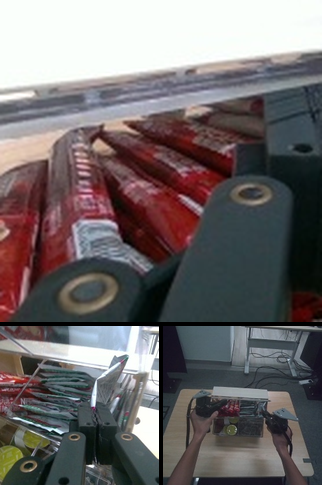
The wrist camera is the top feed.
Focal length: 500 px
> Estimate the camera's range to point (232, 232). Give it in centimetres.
Approximately 7 cm
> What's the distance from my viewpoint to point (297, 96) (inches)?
Approximately 5 in
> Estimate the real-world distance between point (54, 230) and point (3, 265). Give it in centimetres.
Approximately 2 cm
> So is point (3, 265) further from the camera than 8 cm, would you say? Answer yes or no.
Yes
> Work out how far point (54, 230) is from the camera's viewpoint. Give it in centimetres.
Approximately 15 cm
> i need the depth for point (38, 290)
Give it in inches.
Approximately 3 in
